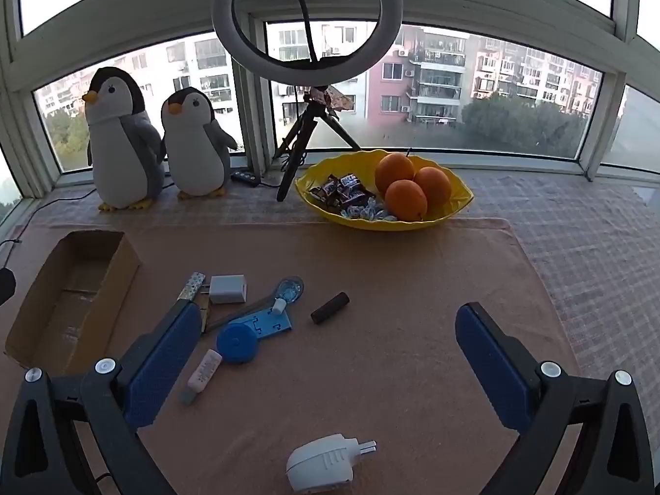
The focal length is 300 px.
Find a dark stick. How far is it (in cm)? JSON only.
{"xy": [329, 307], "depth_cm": 36.3}
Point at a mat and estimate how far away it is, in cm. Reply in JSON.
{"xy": [399, 266], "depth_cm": 43.0}
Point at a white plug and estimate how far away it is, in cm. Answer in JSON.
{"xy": [325, 464], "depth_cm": 19.0}
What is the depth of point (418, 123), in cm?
61.8
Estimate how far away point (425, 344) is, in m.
0.330
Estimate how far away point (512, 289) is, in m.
0.380
